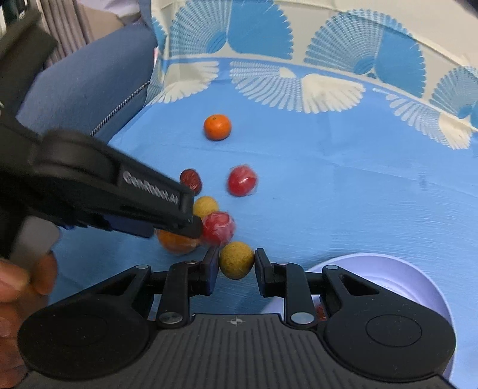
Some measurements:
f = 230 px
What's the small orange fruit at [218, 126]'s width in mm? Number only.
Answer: 38
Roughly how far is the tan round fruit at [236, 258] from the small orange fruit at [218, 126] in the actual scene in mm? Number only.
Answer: 207
